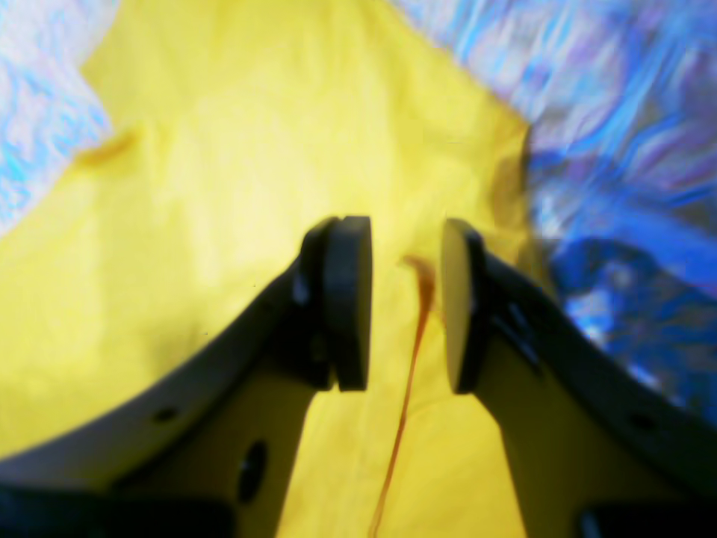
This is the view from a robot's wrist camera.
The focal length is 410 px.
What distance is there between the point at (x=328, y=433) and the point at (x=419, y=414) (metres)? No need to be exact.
0.06 metres

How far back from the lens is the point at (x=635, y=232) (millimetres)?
175 millimetres

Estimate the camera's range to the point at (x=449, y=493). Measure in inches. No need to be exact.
9 inches

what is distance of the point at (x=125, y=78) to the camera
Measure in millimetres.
354 millimetres

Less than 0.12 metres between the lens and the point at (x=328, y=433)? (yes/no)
no

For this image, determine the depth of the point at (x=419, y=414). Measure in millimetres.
226 millimetres

